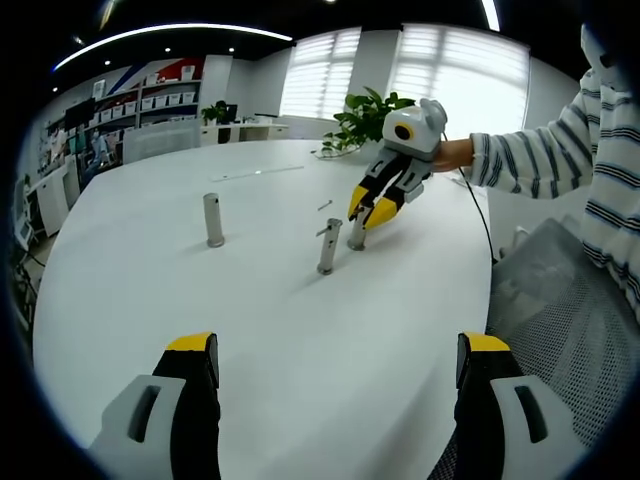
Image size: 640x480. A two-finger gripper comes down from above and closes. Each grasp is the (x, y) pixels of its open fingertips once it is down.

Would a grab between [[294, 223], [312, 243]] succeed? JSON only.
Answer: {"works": false, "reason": "finger_hits_object"}

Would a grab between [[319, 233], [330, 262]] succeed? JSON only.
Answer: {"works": true}

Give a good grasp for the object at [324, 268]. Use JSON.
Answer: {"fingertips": [[315, 236], [341, 257]]}

